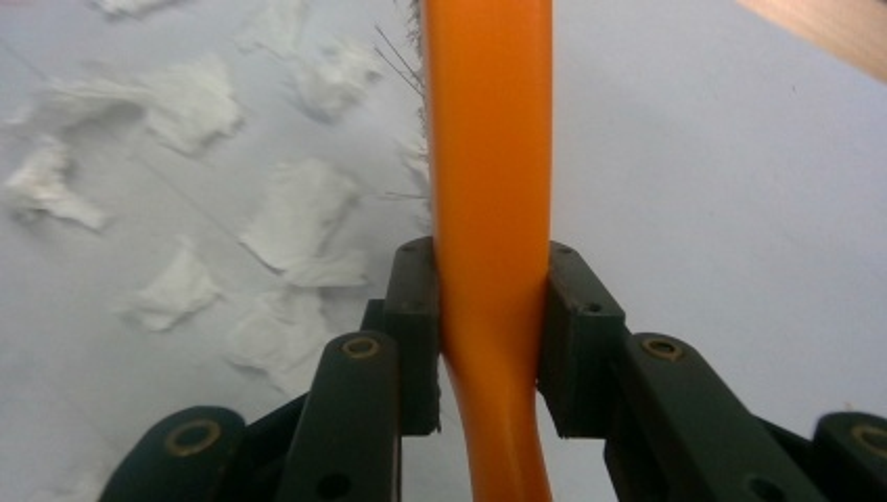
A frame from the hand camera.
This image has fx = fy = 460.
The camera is 20.4 cm above the work surface.
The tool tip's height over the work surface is 9.6 cm.
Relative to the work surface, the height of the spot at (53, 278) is 0.0 cm.
